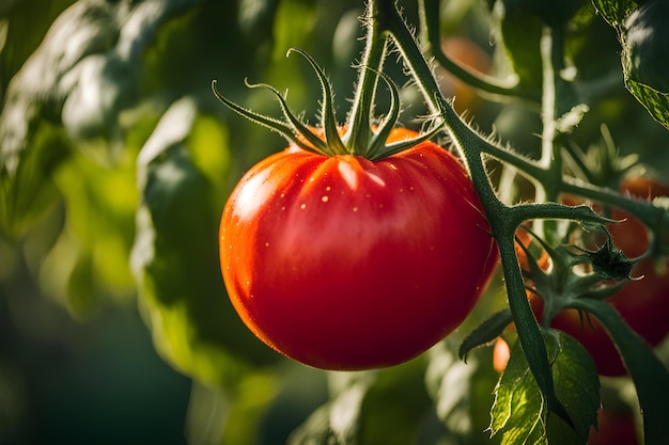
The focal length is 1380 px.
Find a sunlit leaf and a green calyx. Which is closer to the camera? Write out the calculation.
Sunlit leaf: pixel (186, 257), depth ≈ 47.9 cm
Green calyx: pixel (331, 124), depth ≈ 37.0 cm
Compare the depths: 37.0 < 47.9
Closer: green calyx
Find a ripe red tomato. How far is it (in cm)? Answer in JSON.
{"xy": [355, 253], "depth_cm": 35.0}
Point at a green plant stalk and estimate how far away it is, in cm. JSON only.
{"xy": [366, 88], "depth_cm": 36.9}
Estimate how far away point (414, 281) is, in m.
0.353
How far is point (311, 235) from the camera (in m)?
0.352
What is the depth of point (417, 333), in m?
0.361
